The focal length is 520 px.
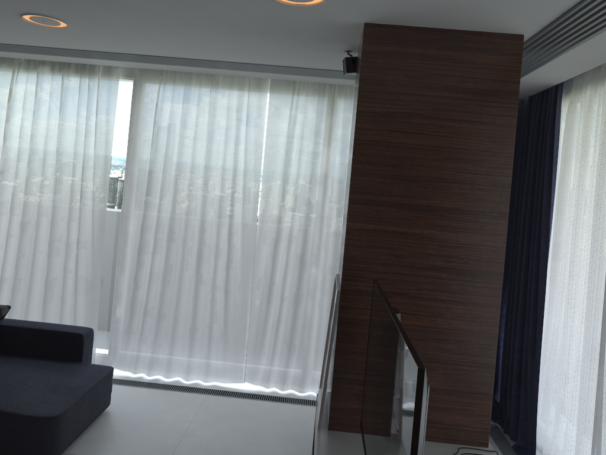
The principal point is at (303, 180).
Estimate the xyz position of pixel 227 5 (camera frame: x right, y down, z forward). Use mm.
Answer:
(-370, -857, 2560)

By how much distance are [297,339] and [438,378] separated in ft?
6.20

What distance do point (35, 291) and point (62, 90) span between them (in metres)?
1.73

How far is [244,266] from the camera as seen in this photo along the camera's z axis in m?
4.33

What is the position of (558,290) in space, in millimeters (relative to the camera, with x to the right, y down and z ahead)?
(1721, 735, 3524)

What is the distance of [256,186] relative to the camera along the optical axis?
4.32 m

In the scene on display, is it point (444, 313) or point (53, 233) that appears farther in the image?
point (53, 233)

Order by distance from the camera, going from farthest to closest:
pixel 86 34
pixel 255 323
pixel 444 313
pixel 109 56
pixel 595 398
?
pixel 255 323, pixel 109 56, pixel 86 34, pixel 595 398, pixel 444 313

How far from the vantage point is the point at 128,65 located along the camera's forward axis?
4.26 m

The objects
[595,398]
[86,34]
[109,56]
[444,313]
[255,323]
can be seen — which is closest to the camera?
[444,313]

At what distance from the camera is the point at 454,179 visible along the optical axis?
8.53 ft

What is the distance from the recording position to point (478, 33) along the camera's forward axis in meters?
2.60

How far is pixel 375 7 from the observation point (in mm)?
2399

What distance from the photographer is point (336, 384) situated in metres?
2.61

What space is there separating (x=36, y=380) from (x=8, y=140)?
6.96 feet

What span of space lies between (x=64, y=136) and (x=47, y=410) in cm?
229

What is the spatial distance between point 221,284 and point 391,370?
2.83 metres

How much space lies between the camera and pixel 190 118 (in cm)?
438

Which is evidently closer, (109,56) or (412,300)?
(412,300)

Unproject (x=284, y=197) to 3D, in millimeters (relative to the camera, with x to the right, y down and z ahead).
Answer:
(-152, 137, 4268)

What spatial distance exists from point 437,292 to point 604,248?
1.17m

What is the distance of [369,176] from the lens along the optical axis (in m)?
2.62

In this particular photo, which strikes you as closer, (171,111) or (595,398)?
(595,398)
